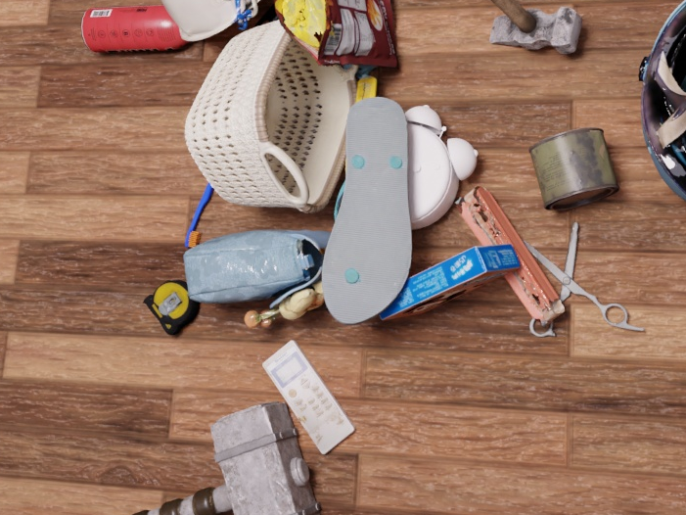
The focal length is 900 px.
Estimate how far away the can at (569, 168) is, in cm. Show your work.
Endpoints: (536, 178), (610, 158)
Physical size ≈ 8.9 cm
Size in pixels = √((610 - 536)² + (178 - 158)²) = 77 px
Distance = focal length × physical size / size in pixels = 900 × 8.9 / 77 = 104.0 cm
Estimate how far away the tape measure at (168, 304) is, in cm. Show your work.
Endpoints: (160, 285), (188, 324)
Physical size ≈ 6.2 cm
Size in pixels = √((188 - 160)² + (324 - 285)²) = 48 px
Distance = focal length × physical size / size in pixels = 900 × 6.2 / 48 = 116.2 cm
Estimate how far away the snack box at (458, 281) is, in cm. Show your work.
Endpoints: (379, 315), (515, 254)
Physical size ≈ 17.2 cm
Size in pixels = √((515 - 379)² + (315 - 254)²) = 149 px
Distance = focal length × physical size / size in pixels = 900 × 17.2 / 149 = 103.9 cm
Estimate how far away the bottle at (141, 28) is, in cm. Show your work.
Endpoints: (81, 30), (178, 27)
Physical size ≈ 13.2 cm
Size in pixels = √((178 - 81)² + (30 - 27)²) = 97 px
Distance = focal length × physical size / size in pixels = 900 × 13.2 / 97 = 122.5 cm
